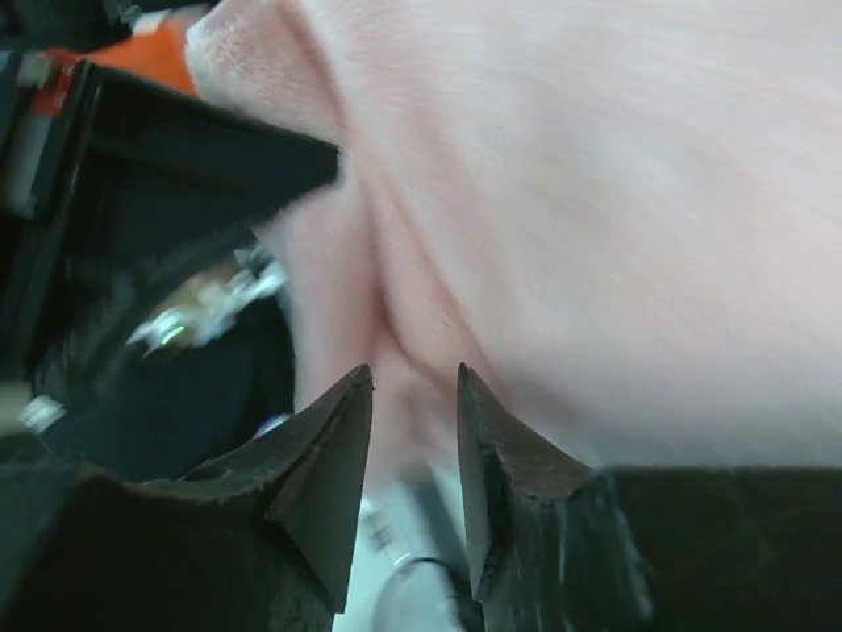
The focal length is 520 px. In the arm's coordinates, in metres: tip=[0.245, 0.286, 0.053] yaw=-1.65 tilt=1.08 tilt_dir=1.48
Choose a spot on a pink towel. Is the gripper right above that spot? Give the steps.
Pink towel: at (583, 207)
Going straight down, the gripper lands at: (493, 342)
Gap right in the image ≈ 0.010 m
Gap up in the image ≈ 0.053 m
Image right, in the arm's axes = (cos(yaw), sin(yaw)) = (cos(-1.65), sin(-1.65)) = (-0.079, -0.997)
Image up, in the arm's axes = (-sin(yaw), cos(yaw)) = (0.997, -0.079)
Move = gap right × image right + gap up × image up = 0.010 × (-0.079, -0.997) + 0.053 × (0.997, -0.079) = (0.052, -0.014) m
Goal = tip + move = (0.245, 0.286) + (0.052, -0.014) = (0.297, 0.272) m
Length of the move = √(0.052² + (-0.014)²) = 0.054 m
Lined up (within 0.02 m)? 0.054 ≥ 0.02, so no
